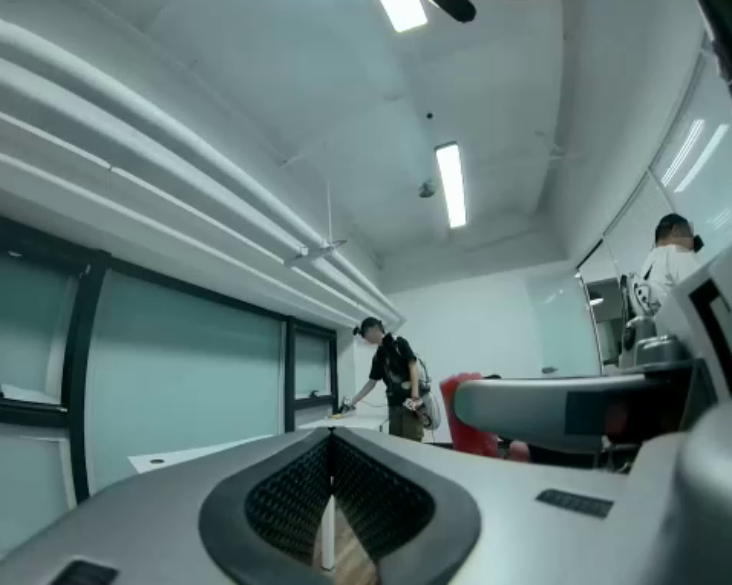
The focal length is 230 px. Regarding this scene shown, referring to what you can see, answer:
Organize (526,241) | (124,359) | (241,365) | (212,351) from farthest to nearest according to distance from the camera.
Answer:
(526,241), (241,365), (212,351), (124,359)

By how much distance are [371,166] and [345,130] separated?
510mm

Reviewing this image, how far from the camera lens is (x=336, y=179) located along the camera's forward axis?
2450mm

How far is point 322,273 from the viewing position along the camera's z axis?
5.931ft

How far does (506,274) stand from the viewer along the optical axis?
3.242 meters

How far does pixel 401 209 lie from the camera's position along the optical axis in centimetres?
308.2

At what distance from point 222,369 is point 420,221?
312.6cm

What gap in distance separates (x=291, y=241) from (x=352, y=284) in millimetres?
952

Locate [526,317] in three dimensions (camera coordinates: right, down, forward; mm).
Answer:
(2230, 303, 2953)

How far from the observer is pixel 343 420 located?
6.230 ft

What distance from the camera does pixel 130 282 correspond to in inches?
36.55

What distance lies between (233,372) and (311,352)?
1.063 m

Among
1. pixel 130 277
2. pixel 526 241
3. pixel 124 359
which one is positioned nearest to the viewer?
pixel 124 359

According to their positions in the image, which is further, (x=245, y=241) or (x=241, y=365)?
(x=241, y=365)

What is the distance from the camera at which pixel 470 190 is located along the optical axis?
2899 millimetres

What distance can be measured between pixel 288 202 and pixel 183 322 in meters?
1.367

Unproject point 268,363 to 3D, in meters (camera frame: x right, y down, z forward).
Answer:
(-0.854, 0.628, 1.858)

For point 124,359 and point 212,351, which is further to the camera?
point 212,351

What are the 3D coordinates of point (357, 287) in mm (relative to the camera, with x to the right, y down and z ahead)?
(-85, -57, 2392)

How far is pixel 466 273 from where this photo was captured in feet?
11.478

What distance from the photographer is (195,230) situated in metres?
1.108

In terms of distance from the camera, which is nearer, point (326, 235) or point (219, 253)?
point (219, 253)

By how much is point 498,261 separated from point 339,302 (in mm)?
2515
